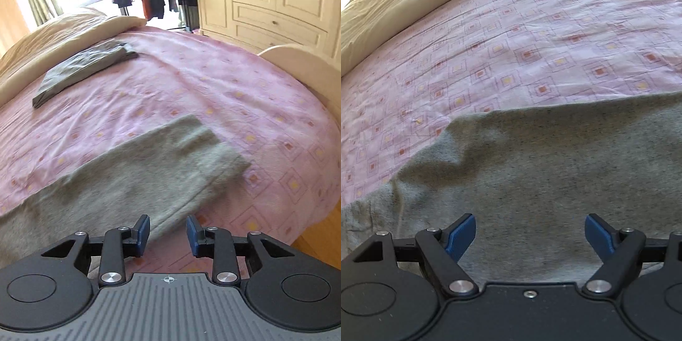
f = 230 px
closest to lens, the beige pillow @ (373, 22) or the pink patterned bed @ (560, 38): The pink patterned bed.
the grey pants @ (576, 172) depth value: 228 mm.
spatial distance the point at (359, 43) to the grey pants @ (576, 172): 816 mm.
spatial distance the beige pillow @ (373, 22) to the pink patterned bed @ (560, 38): 691 mm.
